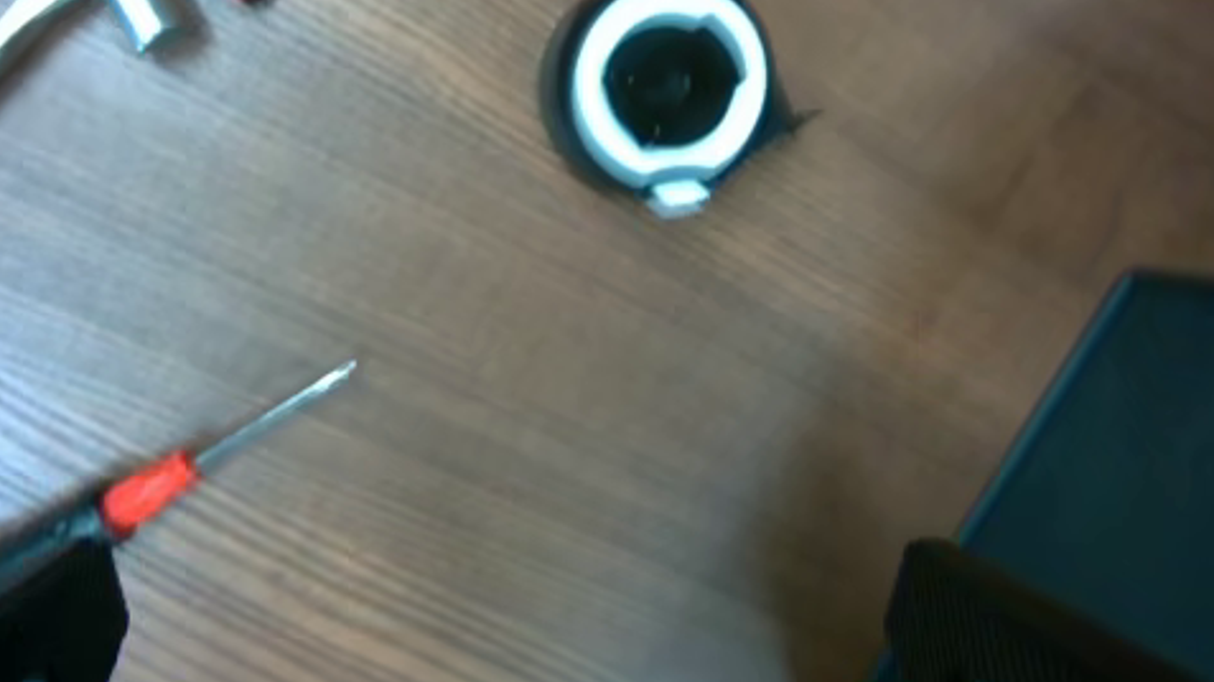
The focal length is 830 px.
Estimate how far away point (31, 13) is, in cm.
20.0
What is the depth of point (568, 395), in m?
0.23
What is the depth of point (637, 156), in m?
0.19
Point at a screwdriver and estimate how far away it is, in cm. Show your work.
Pixel: (118, 507)
Edges: (93, 488), (120, 543)
Size in the image = √((120 - 93)² + (543 - 488)²) = 61 px
Actual size ≈ 1.6 cm
Distance = focal length × actual size / size in the image = 830 × 1.6 / 61 = 21.8 cm
